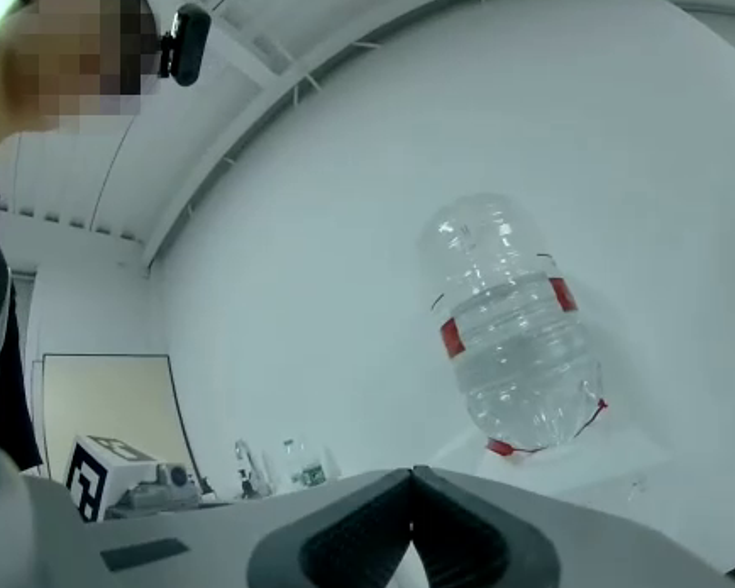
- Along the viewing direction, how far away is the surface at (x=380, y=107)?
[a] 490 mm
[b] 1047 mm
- [b] 1047 mm
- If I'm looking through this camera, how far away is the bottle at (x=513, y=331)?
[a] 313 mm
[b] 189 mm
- [a] 313 mm
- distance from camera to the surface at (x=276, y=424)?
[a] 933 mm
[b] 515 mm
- [a] 933 mm
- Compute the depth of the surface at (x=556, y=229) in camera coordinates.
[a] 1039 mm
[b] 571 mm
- [b] 571 mm
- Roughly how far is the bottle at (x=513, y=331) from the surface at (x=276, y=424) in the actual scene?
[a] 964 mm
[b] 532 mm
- [a] 964 mm
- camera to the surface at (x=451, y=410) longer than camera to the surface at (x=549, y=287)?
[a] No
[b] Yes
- [b] Yes
